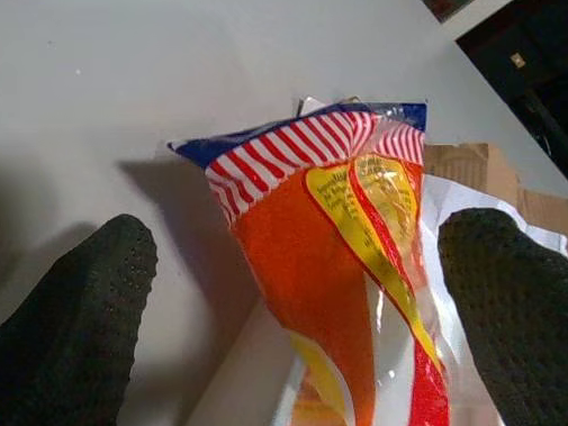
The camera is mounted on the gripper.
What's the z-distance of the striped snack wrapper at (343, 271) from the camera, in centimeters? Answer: about 11.3 centimeters
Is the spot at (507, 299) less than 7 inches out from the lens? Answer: yes
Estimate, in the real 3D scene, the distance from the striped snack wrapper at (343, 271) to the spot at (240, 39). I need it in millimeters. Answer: about 141 millimeters
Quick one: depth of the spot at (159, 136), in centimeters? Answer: about 14.8 centimeters
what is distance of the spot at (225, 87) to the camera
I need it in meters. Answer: about 0.188 meters
